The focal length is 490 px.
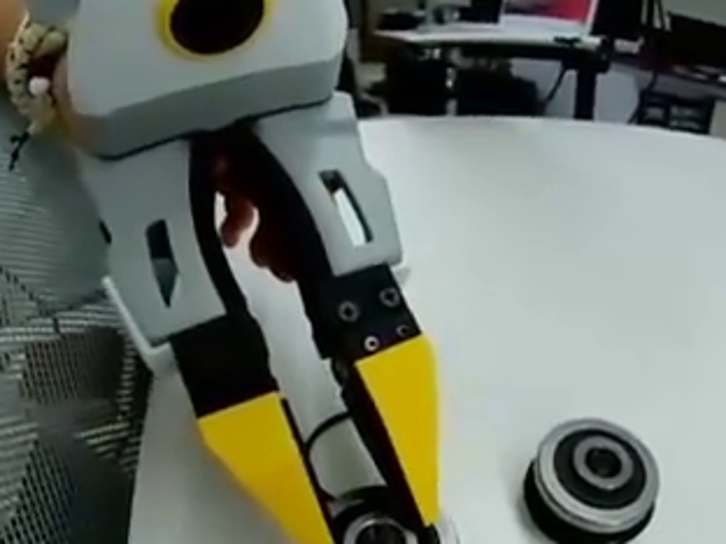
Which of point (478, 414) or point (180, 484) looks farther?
point (478, 414)

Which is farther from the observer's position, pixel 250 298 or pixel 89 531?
pixel 250 298

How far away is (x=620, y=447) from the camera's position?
13.2 centimetres

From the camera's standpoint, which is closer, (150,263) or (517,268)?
(150,263)

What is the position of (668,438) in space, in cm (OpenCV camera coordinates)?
(11.9, 6.0, 15.7)

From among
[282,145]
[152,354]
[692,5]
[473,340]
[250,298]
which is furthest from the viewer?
[692,5]

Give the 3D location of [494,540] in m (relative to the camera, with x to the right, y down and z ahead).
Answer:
(0.040, 0.080, 0.129)

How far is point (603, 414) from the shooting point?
170 mm

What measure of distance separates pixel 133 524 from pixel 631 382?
0.668 feet

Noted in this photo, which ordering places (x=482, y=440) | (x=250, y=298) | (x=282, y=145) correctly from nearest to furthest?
(x=282, y=145) < (x=482, y=440) < (x=250, y=298)

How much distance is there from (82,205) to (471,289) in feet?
0.69

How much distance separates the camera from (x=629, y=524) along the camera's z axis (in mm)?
113

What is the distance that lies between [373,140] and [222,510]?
406mm

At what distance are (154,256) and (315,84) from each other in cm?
6.5

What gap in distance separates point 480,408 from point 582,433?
0.146ft

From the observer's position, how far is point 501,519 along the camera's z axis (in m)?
0.14

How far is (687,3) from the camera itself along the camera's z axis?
2.33m

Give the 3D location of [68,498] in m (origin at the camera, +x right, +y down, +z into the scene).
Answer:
(-0.115, 0.081, 0.149)

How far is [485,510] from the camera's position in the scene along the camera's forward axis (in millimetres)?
139

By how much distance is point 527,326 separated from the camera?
219 mm

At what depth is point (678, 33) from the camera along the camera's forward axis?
6.456 ft

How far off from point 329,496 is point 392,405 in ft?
0.15

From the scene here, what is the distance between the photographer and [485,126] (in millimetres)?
542
